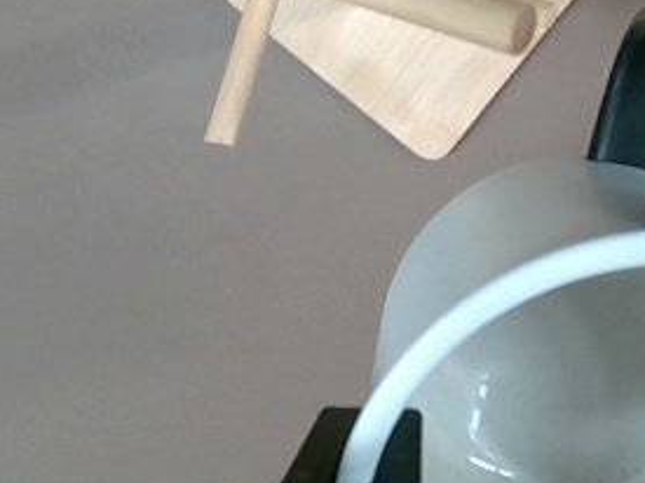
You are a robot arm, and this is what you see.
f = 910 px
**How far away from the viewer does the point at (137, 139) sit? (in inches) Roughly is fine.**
22

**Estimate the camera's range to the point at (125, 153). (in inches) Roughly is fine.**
22

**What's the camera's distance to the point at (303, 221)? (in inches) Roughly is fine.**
21

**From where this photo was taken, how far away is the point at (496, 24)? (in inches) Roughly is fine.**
6

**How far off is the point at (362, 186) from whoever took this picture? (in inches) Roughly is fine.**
21

